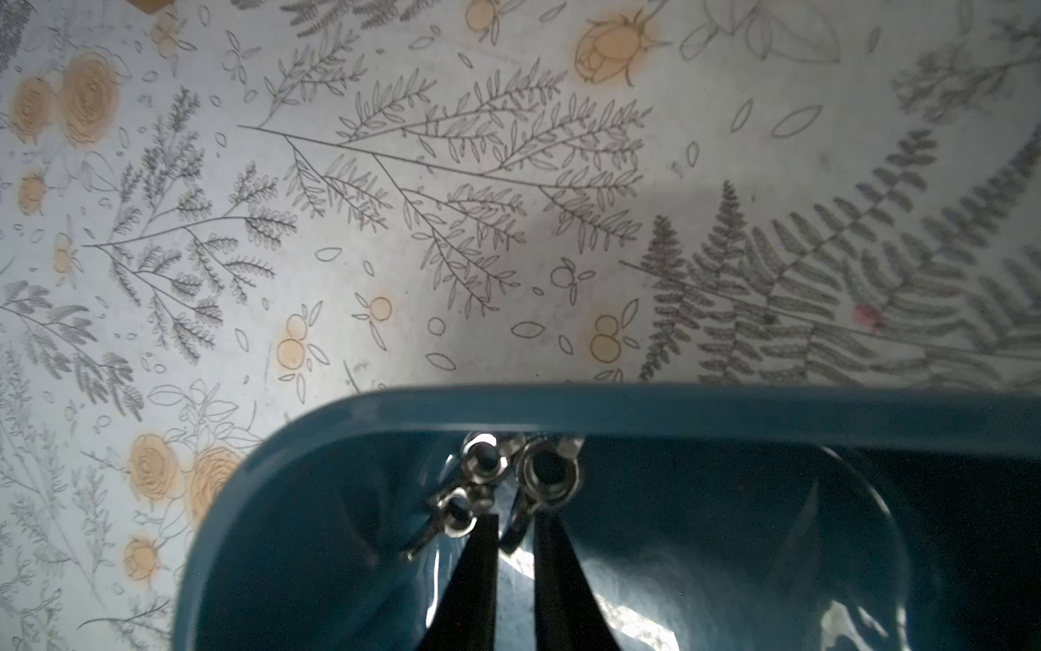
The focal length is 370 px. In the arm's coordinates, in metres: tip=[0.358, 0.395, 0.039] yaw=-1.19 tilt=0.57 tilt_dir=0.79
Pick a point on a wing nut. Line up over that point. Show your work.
Wing nut: at (543, 473)
Spot straight below the gripper: (517, 534)
Gap right in the picture ~ 0.004 m
Gap up in the picture ~ 0.011 m
Picture right, in the arm's axes = (cos(yaw), sin(yaw)) = (cos(-1.19), sin(-1.19)) = (0.372, -0.928)
Picture up, in the arm's axes = (-sin(yaw), cos(yaw)) = (0.928, 0.372)
Move = gap right * picture right + gap up * picture up = 0.004 * (0.372, -0.928) + 0.011 * (0.928, 0.372) = (0.012, 0.000) m
Target = tip + move = (0.358, 0.395) + (0.012, 0.000) = (0.370, 0.395) m
Length of the move = sqrt(0.012**2 + 0.000**2) = 0.012 m
Lined up before the move (within 0.02 m)? 0.012 < 0.02, so yes
